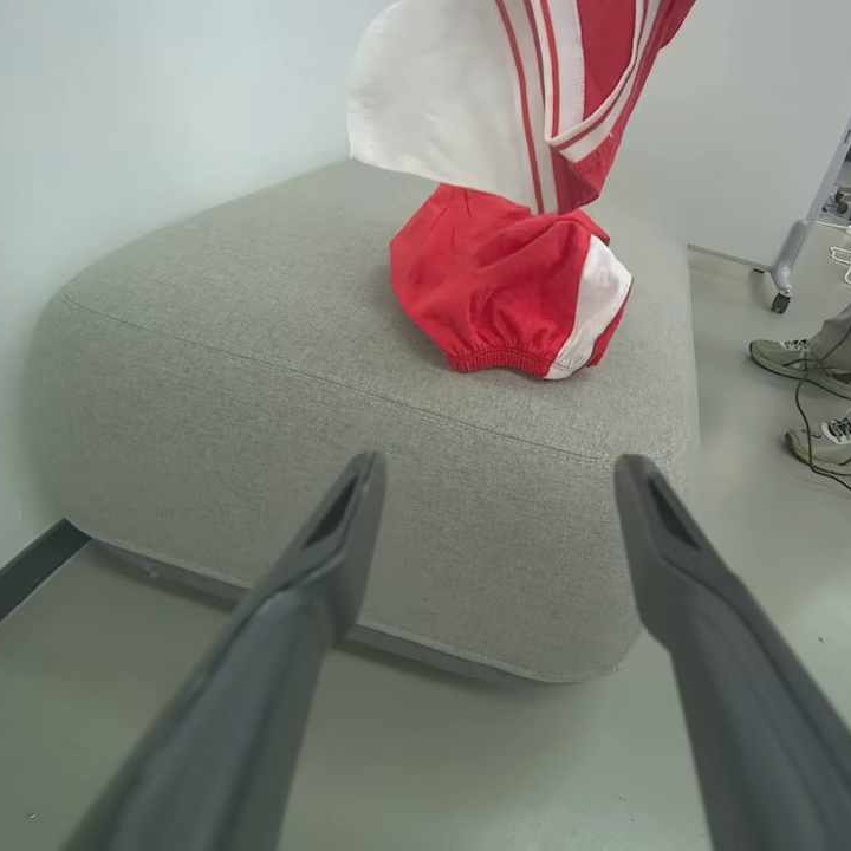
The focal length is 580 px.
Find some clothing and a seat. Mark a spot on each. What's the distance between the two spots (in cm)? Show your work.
Clothing: pixel (497, 285), depth ≈ 39.8 cm
Seat: pixel (273, 319), depth ≈ 42.4 cm
Gap in the image plane ≈ 16.6 cm
Depth gap = 42.4 - 39.8 = 2.6 cm
Distance = sqrt(gap in the image plane^2 + depth gap^2) = sqrt(16.6^2 + 2.6^2) = 16.8 cm
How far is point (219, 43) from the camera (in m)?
0.566
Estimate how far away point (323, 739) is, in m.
0.523
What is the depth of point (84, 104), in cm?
45.3
